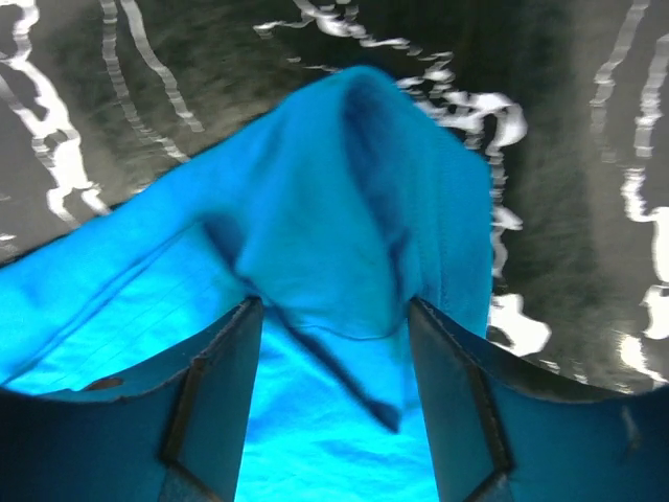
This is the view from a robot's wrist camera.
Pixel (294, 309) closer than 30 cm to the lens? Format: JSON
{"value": true}
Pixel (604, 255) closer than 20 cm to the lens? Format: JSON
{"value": true}
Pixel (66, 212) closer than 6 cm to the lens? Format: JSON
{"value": false}
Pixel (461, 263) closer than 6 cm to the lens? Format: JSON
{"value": false}
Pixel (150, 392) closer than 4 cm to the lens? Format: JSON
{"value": false}
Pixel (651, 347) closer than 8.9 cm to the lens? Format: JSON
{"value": false}
